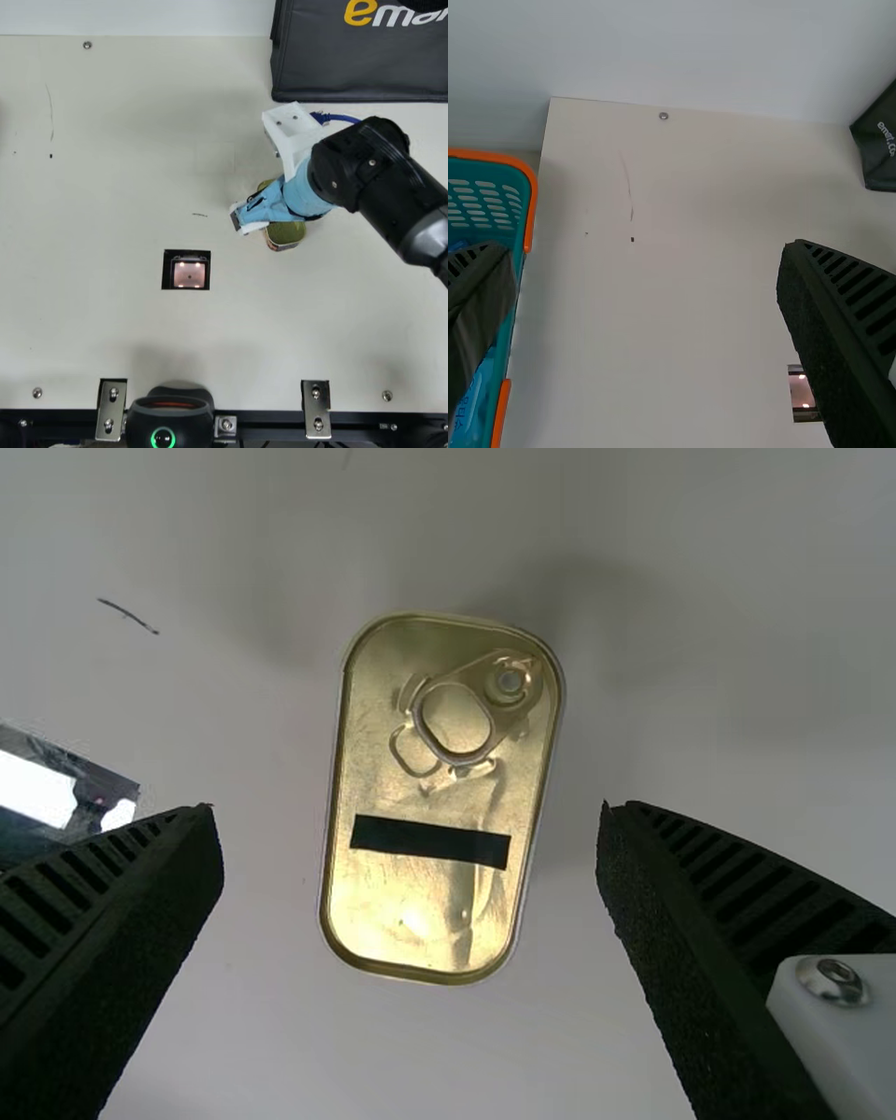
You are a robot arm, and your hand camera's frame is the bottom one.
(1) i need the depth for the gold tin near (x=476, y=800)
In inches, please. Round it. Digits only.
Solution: 6
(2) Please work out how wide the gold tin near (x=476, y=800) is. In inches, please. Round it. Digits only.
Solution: 2
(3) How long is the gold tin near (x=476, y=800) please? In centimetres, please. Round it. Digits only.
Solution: 10
